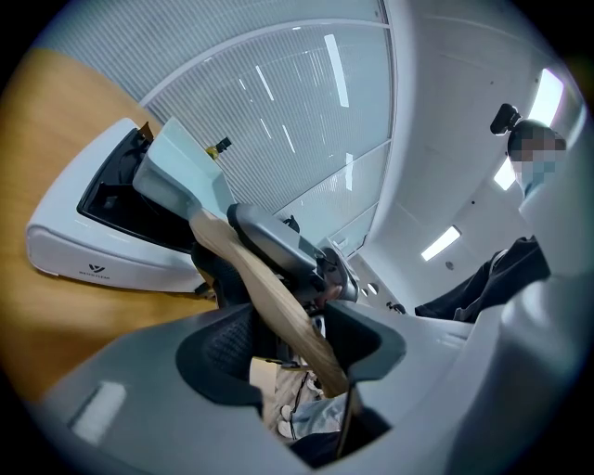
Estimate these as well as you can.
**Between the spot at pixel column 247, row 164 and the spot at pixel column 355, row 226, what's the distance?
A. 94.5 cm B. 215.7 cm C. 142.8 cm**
B.

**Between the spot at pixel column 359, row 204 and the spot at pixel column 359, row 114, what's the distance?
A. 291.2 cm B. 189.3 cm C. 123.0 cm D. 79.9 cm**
C.

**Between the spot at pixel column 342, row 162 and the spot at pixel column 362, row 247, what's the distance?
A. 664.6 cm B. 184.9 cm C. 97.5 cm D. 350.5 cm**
D.

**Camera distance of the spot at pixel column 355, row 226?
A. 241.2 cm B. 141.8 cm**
A.

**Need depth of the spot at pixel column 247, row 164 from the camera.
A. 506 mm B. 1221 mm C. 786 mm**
C.

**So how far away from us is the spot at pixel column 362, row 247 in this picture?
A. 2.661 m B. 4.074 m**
B.

